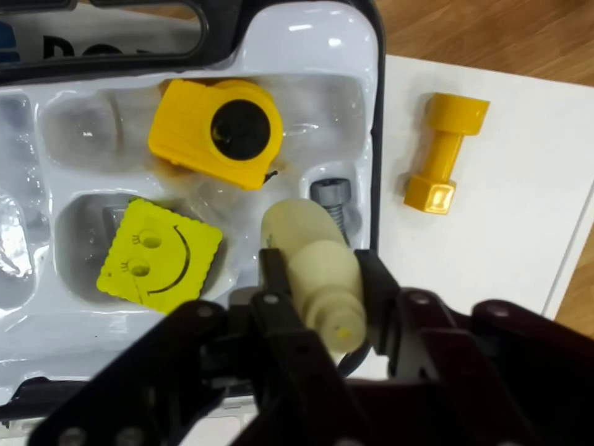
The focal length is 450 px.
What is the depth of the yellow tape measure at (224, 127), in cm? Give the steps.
True size ≈ 6.3 cm
Endpoints: (159, 104), (279, 147)
Apparent size = √((279 - 159)² + (147 - 104)²) = 127 px
Distance = focal length × true size / apparent size = 450 × 6.3 / 127 = 22.3 cm
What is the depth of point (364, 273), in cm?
15.6
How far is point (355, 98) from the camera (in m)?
0.22
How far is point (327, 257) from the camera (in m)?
0.15
